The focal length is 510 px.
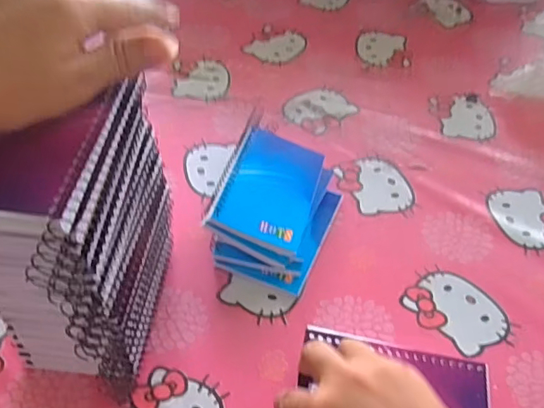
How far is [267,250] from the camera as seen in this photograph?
17.52 inches

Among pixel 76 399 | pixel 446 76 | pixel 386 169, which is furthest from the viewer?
pixel 446 76

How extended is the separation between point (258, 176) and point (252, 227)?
5.9 cm

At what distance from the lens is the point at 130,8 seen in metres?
0.29

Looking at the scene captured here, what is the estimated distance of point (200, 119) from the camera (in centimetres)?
59.7

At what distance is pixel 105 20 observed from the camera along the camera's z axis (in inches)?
10.67

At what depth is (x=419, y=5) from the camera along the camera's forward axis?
0.79 metres

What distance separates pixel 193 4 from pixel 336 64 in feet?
0.79

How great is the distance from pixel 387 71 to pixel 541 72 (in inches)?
7.13

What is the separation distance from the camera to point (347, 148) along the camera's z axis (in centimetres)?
58.0

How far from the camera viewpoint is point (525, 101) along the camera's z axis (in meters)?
0.64

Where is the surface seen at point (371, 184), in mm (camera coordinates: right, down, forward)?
(105, -18, 545)

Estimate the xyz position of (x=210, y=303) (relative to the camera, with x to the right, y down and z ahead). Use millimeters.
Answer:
(-54, 89, 436)

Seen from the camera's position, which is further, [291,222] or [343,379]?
[291,222]

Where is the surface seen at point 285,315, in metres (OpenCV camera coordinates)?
(0.011, 0.098, 0.433)

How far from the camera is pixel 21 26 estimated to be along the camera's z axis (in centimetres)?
23.1

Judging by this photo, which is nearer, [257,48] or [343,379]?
[343,379]

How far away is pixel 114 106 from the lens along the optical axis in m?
0.28

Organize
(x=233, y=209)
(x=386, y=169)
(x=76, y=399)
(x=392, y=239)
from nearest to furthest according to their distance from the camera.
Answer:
1. (x=76, y=399)
2. (x=233, y=209)
3. (x=392, y=239)
4. (x=386, y=169)

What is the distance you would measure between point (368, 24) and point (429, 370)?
1.789 ft

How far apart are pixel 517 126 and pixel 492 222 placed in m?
0.16

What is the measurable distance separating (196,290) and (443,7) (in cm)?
59.5

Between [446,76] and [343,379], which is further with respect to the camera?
[446,76]
